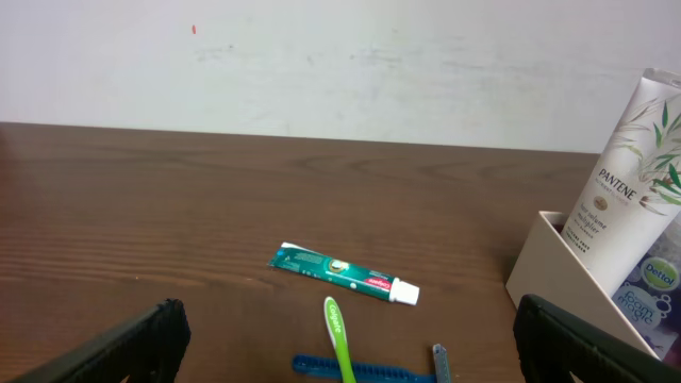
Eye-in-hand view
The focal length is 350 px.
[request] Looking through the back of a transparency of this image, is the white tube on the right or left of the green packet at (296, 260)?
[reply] Left.
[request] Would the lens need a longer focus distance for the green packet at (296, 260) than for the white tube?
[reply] Yes.
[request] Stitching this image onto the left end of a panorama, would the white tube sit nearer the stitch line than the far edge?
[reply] Yes.
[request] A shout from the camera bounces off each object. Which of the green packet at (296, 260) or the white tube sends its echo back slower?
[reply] The green packet.
